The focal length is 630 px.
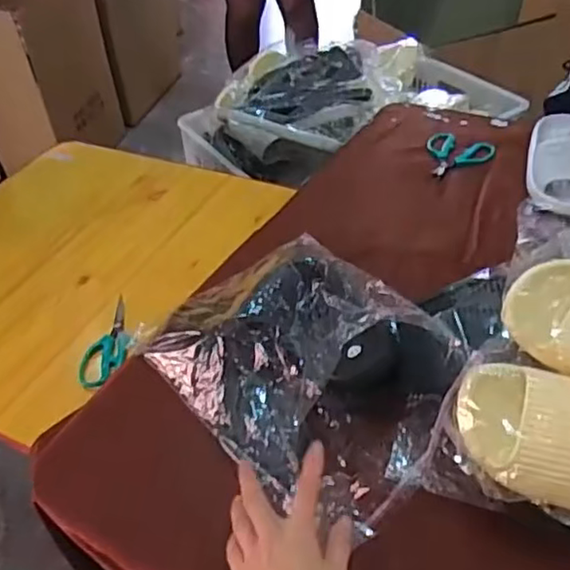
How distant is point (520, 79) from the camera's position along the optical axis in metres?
1.579

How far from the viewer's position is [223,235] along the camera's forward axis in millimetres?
1023

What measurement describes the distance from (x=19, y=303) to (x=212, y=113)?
25.82 inches

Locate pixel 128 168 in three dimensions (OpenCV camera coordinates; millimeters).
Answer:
(-299, -222, 1203)

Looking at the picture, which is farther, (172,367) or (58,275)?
(58,275)

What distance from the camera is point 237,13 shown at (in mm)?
2182

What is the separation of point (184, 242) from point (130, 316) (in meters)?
0.186

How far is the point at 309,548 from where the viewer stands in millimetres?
462

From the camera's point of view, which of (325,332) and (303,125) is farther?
(303,125)

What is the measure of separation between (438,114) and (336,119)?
0.200m

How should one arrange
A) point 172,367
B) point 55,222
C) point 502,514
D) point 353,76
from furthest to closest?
point 353,76
point 55,222
point 172,367
point 502,514

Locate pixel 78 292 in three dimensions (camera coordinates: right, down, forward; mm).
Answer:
(-312, 12, 947)

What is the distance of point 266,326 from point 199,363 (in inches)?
3.23

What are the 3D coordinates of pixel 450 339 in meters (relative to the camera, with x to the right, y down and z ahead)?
(0.155, 0.051, 0.602)

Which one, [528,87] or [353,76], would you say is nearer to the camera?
[353,76]

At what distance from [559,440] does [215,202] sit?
2.367 feet

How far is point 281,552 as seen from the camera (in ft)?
1.509

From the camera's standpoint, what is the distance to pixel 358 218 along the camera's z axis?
96.6cm

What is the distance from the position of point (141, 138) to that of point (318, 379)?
6.458 ft

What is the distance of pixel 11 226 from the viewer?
3.719ft

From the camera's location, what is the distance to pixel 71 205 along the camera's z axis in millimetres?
1156

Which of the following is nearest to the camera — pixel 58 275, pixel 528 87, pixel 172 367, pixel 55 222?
pixel 172 367

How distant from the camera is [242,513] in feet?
1.741
